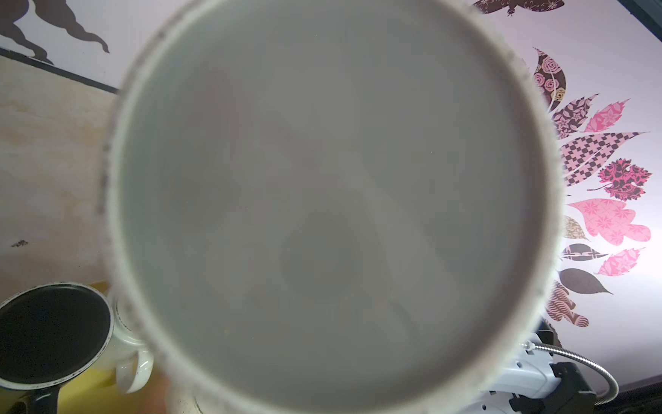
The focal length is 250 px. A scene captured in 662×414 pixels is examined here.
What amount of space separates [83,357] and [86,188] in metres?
0.261

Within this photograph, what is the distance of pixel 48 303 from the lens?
0.233m

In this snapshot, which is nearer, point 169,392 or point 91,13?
point 169,392

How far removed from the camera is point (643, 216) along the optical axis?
1.668ft

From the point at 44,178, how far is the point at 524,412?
69.4cm

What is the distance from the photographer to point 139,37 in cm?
50.1

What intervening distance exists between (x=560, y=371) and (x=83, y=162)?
0.699 meters

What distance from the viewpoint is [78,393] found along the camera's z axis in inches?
11.33

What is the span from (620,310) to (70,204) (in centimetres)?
102.4

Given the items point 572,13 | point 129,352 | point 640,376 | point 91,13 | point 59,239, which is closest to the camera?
point 129,352

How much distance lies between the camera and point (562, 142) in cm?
56.8

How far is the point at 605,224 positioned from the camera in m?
0.536

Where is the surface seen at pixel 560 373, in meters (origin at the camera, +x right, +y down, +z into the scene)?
(0.265, 0.179, 0.285)

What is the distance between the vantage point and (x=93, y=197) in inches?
15.43

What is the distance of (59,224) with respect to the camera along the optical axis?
34.7 centimetres

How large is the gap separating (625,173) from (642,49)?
252 mm

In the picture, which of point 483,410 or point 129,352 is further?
point 483,410

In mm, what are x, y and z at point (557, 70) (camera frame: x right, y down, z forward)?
(547, -308, 572)

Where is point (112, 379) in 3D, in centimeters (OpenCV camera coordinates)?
(-25.0, 18.5, 31.2)

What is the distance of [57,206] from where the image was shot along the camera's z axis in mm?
354

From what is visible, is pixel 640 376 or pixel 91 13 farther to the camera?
pixel 640 376

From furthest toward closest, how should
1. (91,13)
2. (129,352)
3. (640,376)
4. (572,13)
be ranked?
(572,13) → (640,376) → (91,13) → (129,352)

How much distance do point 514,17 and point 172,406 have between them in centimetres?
96.9
